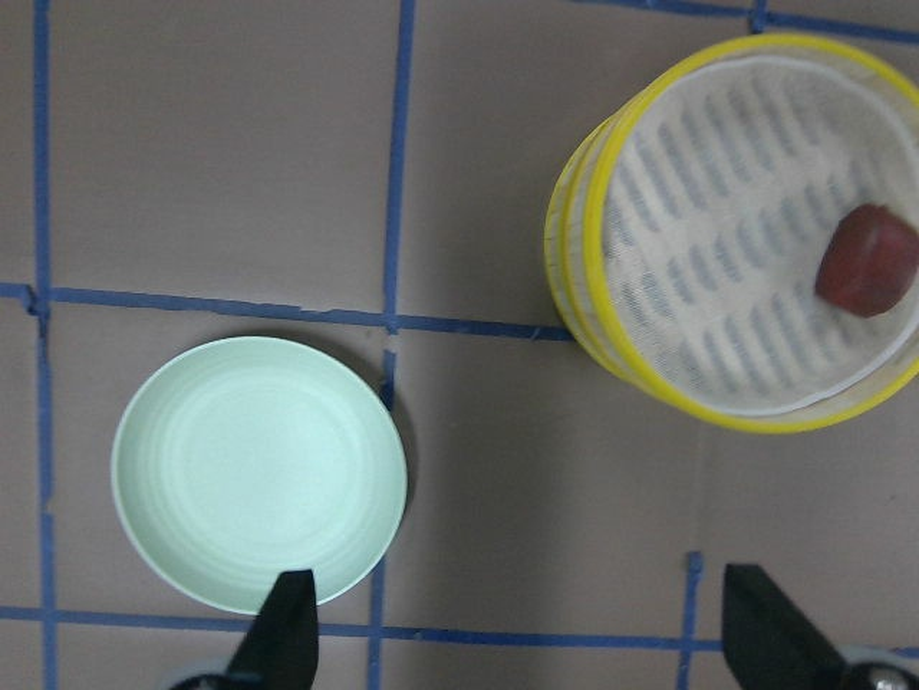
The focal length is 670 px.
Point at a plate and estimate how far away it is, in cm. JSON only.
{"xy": [260, 459], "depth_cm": 48.6}
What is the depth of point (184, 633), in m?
0.501
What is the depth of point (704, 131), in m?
0.382
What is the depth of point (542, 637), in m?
0.518
